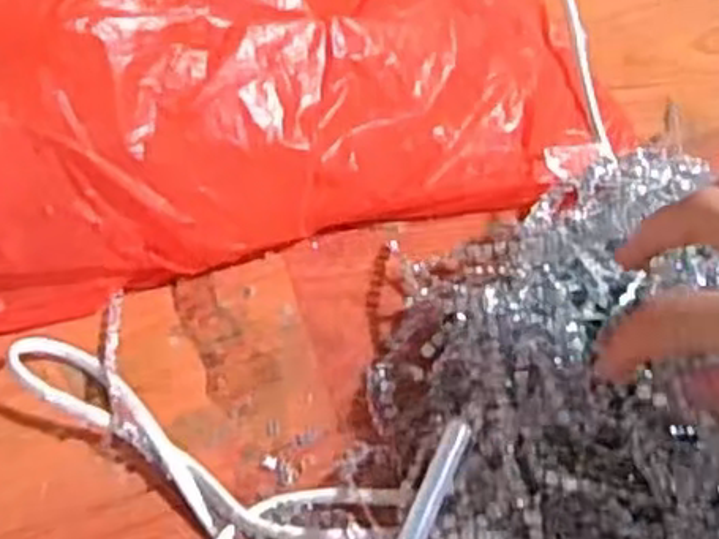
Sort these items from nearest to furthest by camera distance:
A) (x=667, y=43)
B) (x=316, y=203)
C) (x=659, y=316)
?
(x=659, y=316) → (x=316, y=203) → (x=667, y=43)

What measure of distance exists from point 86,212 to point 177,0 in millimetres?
88

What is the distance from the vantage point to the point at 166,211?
0.409 metres

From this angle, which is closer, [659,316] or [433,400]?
[659,316]

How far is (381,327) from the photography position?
0.421 meters

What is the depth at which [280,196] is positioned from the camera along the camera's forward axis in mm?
422

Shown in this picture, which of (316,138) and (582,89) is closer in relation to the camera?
(316,138)

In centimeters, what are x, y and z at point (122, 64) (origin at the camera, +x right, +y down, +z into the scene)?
(-8.7, -7.6, 39.3)

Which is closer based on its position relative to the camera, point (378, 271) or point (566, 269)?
point (566, 269)

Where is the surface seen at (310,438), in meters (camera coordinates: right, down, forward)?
(-0.018, 0.063, 0.395)

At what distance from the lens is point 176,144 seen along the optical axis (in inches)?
15.74

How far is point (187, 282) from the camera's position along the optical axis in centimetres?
44.3

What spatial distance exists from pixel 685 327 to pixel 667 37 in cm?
27.0

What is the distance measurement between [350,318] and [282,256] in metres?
0.045

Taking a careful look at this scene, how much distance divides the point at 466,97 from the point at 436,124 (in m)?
0.020

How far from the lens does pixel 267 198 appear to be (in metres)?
0.420

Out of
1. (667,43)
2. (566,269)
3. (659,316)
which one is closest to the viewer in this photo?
(659,316)

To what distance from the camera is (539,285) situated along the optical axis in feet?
1.255

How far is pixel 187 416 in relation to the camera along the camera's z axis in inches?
15.93

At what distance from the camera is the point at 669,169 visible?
1.397ft

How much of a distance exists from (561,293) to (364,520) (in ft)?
0.356

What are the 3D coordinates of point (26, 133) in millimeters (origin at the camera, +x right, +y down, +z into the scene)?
(-119, -49, 388)

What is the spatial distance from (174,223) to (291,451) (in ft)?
0.325
